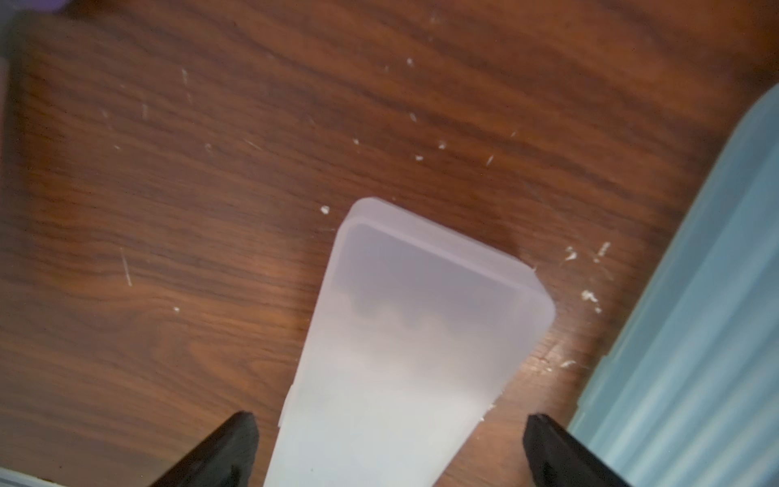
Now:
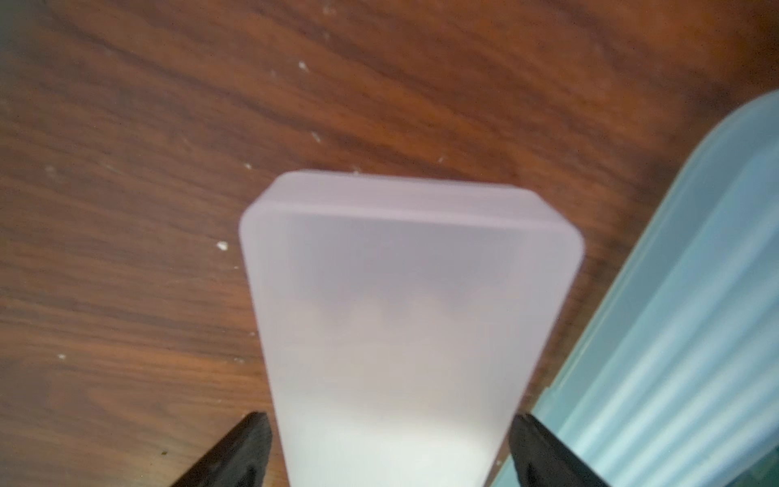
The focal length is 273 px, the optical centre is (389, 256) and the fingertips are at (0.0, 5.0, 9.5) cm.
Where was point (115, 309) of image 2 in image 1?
[229, 266]
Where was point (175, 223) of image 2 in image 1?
[291, 189]
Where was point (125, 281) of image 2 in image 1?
[242, 240]
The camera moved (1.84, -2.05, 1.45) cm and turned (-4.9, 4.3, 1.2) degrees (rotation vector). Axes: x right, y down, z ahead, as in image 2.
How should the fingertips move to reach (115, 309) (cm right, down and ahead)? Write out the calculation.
Same point in image 1: (229, 266)
Lens distortion: small
With the camera's turn undone = (229, 266) rotated by (4.9, -4.3, -1.2) degrees = (200, 246)
Disparity in x = 200 - 115 = 85 px
Pixels from centre = 200 - 389 = -189 px
Depth = (focal length × move right - pixels from centre × move ahead) / disparity = (273 × 1.84 - (-189) × 1.45) / 85 = (502.32 - (-274.05)) / 85 = 776.37 / 85 = 9.1 cm
Right of the camera ≈ -9.2 cm
Down from the camera ≈ 1.6 cm
Offset = (right, down, depth) - fingertips = (-9.2, 1.6, 9.1) - (0.0, 5.0, 9.5) = (-9.2, -3.4, -0.4) cm
Would closing now pinch that exact spot? no
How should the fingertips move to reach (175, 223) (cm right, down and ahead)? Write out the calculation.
Same point in image 1: (291, 189)
Lens distortion: small
With the camera's turn undone = (291, 189) rotated by (4.9, -4.3, -1.2) degrees = (263, 164)
Disparity in x = 263 - 175 = 88 px
Pixels from centre = 263 - 389 = -126 px
Depth = (focal length × move right - pixels from centre × move ahead) / disparity = (273 × 1.84 - (-126) × 1.45) / 88 = (502.32 - (-182.7)) / 88 = 685.02 / 88 = 7.8 cm
Right of the camera = (x - centre x) × depth / focal length = (175 - 389) × 7.8 / 273 = -6.1 cm
Down from the camera = (y - centre y) × depth / focal length = (223 - 256) × 7.8 / 273 = -0.9 cm
Offset = (right, down, depth) - fingertips = (-6.1, -0.9, 7.8) - (0.0, 5.0, 9.5) = (-6.1, -5.9, -1.7) cm
Would closing now pinch that exact spot? no
